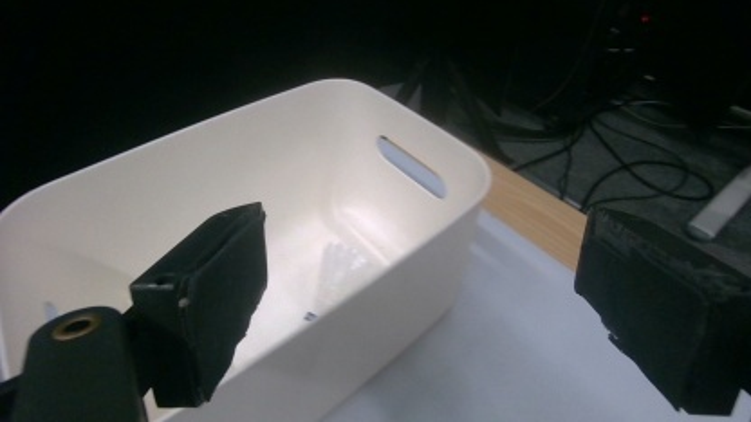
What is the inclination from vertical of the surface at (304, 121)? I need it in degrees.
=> 3
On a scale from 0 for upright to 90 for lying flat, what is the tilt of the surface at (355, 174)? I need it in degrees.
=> 7
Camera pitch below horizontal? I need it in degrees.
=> 45
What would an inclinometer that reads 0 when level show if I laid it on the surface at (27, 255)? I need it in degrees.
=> 88
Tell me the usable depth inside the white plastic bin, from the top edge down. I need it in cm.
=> 14
